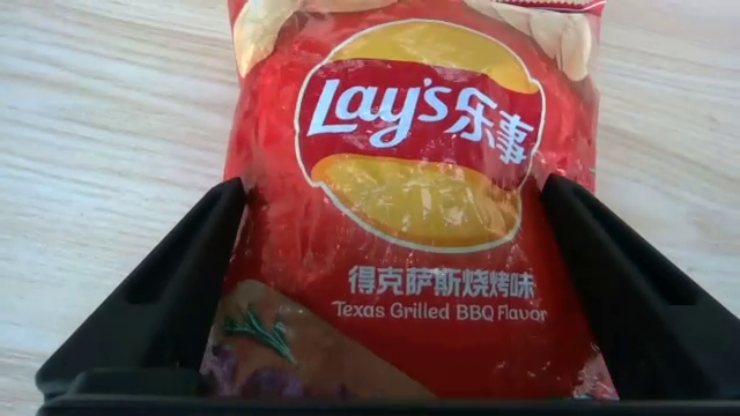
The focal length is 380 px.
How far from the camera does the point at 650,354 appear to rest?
0.076 m

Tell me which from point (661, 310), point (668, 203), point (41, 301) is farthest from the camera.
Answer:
point (668, 203)

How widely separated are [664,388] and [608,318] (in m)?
0.018

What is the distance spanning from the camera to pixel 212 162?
165 millimetres

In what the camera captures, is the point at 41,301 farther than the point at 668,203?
No

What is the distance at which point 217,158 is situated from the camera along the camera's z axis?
166 mm

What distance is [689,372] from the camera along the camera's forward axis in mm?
67

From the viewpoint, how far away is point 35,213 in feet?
0.500

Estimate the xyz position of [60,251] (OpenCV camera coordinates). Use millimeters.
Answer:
(-121, 18, 149)

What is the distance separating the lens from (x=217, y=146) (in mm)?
168

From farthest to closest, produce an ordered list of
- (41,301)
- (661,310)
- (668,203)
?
1. (668,203)
2. (41,301)
3. (661,310)

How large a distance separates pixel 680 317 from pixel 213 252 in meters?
0.101

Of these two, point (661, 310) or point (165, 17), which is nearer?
point (661, 310)

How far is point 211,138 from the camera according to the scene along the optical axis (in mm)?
169

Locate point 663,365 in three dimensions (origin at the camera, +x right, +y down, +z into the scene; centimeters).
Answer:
(5.8, 3.1, 7.3)

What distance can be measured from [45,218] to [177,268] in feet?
0.372

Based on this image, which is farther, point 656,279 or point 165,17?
point 165,17

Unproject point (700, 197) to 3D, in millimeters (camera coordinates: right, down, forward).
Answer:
(160, -4, 180)

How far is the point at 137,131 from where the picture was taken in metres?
0.167

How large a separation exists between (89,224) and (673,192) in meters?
0.262

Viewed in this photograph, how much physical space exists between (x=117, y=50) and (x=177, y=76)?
0.110ft

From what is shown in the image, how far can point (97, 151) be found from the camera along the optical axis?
0.162 metres
